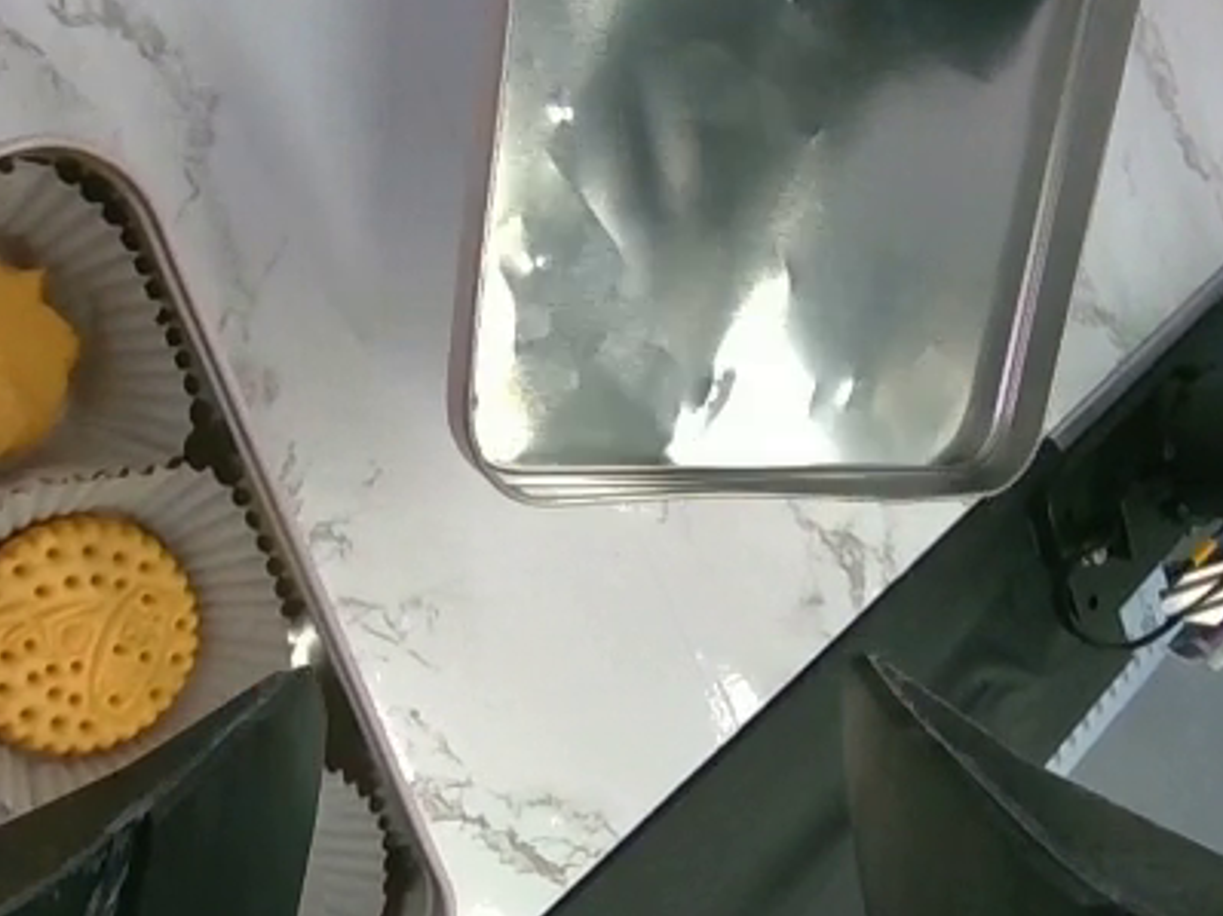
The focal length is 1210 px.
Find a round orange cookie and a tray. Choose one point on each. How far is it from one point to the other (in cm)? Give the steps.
Round orange cookie: pixel (75, 629), depth ≈ 24.0 cm
Tray: pixel (819, 38), depth ≈ 26.0 cm
Difference in the image plane ≈ 19.9 cm
Depth difference = 26.0 - 24.0 = 2.0 cm
Total distance = sqrt(difference in the image plane^2 + depth difference^2) = sqrt(19.9^2 + 2.0^2) = 20.0 cm
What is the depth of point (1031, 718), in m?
0.47
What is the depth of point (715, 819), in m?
0.37
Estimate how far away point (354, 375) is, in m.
0.29
